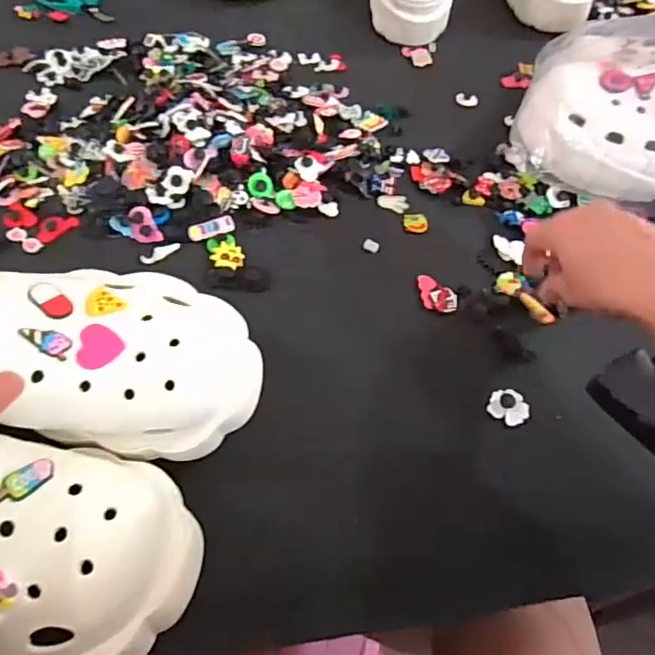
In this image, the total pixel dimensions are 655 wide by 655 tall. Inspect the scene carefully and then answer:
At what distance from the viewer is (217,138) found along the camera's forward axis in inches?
21.74

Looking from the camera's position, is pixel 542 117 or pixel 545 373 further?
pixel 542 117

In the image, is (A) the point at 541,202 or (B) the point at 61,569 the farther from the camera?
(A) the point at 541,202

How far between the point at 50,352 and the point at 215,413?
0.104 m

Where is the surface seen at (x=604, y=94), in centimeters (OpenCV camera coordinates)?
(25.7, -21.8, 51.3)

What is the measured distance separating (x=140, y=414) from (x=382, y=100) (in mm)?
465

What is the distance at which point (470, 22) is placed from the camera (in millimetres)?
717

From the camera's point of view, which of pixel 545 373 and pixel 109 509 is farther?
pixel 545 373

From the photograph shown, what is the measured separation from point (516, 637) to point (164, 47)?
2.403ft

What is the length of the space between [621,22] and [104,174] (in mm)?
579

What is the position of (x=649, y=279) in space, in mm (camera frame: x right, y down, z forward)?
(185, -30, 329)

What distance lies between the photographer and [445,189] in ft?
1.804

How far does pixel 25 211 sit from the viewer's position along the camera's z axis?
508 mm

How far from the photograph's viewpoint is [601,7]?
0.767 meters

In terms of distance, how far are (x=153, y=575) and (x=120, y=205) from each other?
13.13 inches

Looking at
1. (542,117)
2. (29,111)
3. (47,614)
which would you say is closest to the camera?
(47,614)

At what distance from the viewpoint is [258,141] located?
1.813 ft

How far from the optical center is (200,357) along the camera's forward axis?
0.357 metres

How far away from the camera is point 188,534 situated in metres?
0.343

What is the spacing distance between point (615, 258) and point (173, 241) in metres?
0.355

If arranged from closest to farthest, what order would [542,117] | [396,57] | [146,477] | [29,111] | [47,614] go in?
[47,614] < [146,477] < [542,117] < [29,111] < [396,57]

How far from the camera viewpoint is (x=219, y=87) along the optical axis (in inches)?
23.94

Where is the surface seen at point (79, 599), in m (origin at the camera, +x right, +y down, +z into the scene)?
(-0.124, 0.133, 0.294)
